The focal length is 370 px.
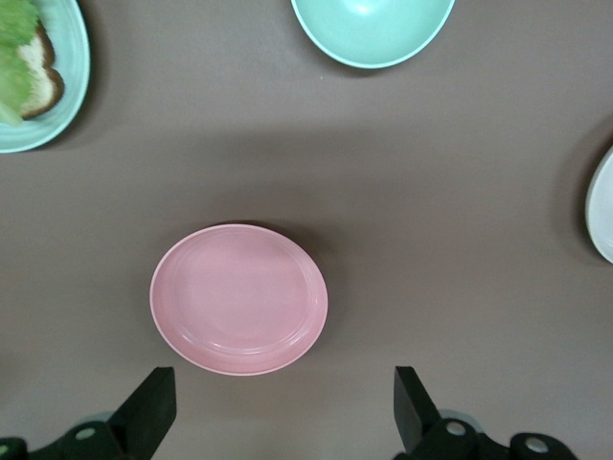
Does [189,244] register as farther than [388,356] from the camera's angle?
No

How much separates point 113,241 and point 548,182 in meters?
0.485

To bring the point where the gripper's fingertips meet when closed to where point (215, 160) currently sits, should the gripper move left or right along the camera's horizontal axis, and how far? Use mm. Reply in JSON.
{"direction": "left", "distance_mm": 86}

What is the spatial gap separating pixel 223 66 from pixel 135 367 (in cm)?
38.0

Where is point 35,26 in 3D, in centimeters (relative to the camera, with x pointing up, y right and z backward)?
(17.7, -23.3, -31.4)

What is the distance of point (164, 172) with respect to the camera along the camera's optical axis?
38.3 centimetres

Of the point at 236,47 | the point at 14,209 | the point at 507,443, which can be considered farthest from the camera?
the point at 507,443

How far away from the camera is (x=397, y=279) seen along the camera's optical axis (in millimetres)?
443

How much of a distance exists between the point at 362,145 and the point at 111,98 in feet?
0.818

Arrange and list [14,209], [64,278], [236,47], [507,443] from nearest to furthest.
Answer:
[236,47] < [14,209] < [64,278] < [507,443]

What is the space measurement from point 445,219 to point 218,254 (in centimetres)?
25.9

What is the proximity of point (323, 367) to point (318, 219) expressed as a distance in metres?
0.206

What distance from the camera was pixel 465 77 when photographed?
0.362 metres

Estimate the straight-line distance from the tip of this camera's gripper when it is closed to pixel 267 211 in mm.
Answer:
258

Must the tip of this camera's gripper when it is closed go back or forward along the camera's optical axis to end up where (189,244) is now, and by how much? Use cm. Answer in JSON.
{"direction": "forward", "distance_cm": 23.4}

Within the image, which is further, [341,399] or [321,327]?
[341,399]

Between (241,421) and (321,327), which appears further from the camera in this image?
(241,421)

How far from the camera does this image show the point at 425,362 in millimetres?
492

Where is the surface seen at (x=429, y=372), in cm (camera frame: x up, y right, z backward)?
(-18.6, 16.2, -49.8)

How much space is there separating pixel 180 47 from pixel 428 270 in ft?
1.158

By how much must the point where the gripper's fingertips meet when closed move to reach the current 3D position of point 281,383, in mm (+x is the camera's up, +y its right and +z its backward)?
(-138, -28, -331)

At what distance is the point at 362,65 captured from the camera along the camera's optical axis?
31.6 centimetres

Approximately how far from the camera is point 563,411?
0.538 meters

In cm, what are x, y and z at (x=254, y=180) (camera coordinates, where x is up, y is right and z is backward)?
(5.6, -5.8, -39.1)

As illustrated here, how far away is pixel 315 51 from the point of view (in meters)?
0.347

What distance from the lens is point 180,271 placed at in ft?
1.379

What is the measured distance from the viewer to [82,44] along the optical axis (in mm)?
328
